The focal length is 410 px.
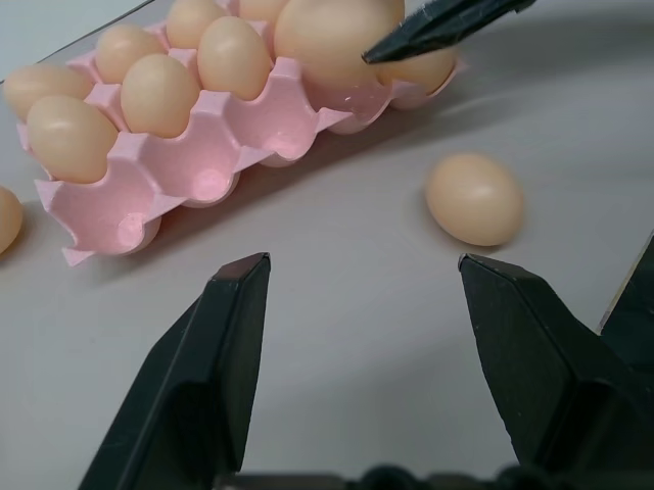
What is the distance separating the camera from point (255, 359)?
0.083 metres

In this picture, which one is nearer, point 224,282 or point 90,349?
point 224,282

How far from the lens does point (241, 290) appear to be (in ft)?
0.241

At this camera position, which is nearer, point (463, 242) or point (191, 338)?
point (191, 338)

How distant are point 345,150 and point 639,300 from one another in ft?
0.513

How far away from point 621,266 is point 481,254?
0.063 m

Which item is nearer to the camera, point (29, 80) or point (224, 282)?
point (224, 282)

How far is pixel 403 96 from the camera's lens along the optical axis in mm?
212

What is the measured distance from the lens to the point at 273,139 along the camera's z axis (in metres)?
0.221

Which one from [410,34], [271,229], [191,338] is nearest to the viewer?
[191,338]

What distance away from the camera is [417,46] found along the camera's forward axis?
0.167 metres

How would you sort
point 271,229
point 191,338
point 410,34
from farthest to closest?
1. point 271,229
2. point 410,34
3. point 191,338

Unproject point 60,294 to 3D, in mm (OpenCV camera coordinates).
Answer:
(-126, 23, 190)

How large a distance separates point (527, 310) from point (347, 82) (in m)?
0.176

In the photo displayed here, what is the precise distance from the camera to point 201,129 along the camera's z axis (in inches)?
7.95

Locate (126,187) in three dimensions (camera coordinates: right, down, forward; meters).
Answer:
(-0.098, -0.029, 0.196)

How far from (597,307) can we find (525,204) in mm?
58

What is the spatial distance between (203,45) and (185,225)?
94 millimetres

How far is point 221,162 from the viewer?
209mm

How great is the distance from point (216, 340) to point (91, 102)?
201mm

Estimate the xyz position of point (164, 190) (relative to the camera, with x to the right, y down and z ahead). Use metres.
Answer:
(-0.078, -0.027, 0.194)

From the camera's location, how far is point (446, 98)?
0.795 ft

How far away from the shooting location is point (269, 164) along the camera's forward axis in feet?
0.650
